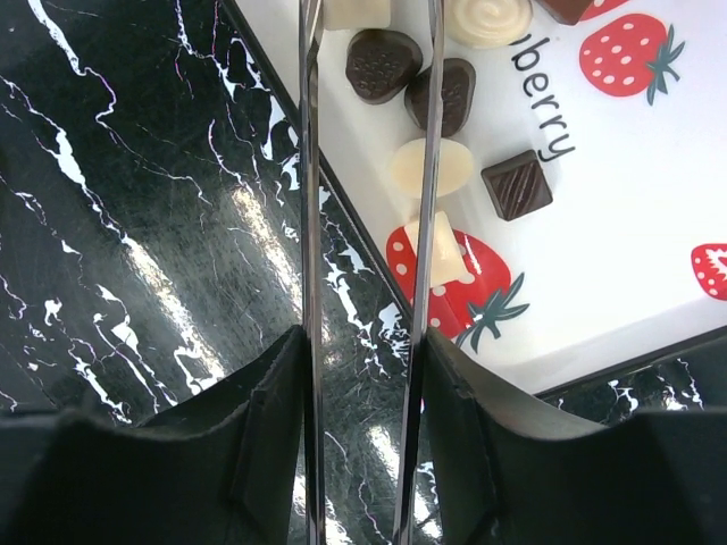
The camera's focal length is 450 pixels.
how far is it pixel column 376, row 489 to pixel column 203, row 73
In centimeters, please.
A straight line from pixel column 376, row 489 to pixel column 203, row 73 would be 28.8 cm long.
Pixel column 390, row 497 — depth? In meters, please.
Pixel column 390, row 497 appears at a camera distance of 0.323 m.
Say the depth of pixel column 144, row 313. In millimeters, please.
Looking through the camera, pixel column 144, row 313 is about 274 mm away.
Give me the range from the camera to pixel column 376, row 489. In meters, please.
From where the picture was taken, pixel column 376, row 489 is about 0.321 m away.
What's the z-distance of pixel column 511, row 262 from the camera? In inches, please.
Pixel column 511, row 262 is at a depth of 9.2 in.
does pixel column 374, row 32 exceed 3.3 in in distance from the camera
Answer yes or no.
Yes.
